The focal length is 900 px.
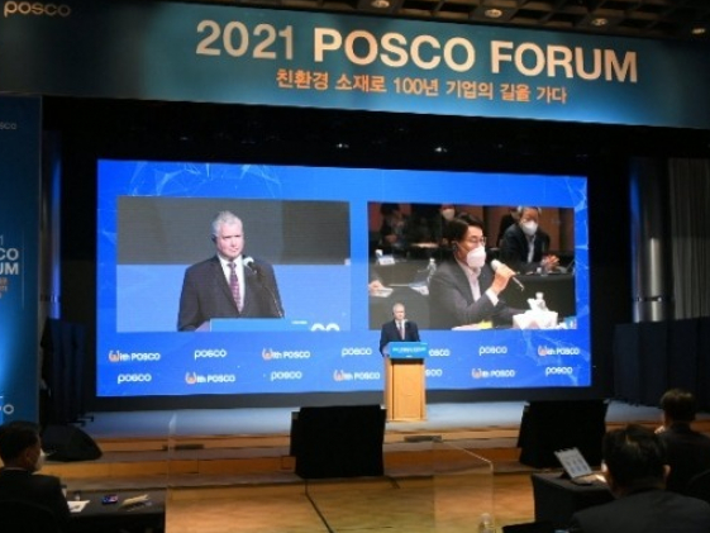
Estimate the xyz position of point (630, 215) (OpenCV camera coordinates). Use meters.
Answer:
(3.78, -0.69, 12.32)

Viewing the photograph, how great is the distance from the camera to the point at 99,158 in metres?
10.5

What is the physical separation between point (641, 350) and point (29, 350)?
752cm

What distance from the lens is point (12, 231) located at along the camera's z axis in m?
7.63

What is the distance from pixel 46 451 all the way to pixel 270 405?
3765mm

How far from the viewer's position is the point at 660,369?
11129 mm

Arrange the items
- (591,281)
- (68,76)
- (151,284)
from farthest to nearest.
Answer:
(591,281) → (151,284) → (68,76)

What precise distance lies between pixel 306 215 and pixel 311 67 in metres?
2.76

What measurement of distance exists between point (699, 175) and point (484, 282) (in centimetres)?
361

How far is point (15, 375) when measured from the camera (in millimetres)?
7599

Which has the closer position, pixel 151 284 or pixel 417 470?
pixel 417 470

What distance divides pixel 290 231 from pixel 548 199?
3395 mm

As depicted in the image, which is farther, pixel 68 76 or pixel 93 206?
pixel 93 206

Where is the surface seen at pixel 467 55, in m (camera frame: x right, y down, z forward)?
(1.09, -2.04, 8.70)

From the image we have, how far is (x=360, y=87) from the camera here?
27.8 feet

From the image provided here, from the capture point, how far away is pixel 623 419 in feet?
31.8

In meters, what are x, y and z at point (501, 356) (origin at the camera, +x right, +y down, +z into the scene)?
(1.84, 1.13, 11.26)

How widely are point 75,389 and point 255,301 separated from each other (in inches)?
89.1

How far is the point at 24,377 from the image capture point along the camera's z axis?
763cm

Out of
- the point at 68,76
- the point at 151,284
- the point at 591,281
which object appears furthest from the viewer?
the point at 591,281

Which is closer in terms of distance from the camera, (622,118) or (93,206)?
(622,118)

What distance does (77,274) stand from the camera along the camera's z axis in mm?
10780

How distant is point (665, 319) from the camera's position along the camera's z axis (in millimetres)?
11727
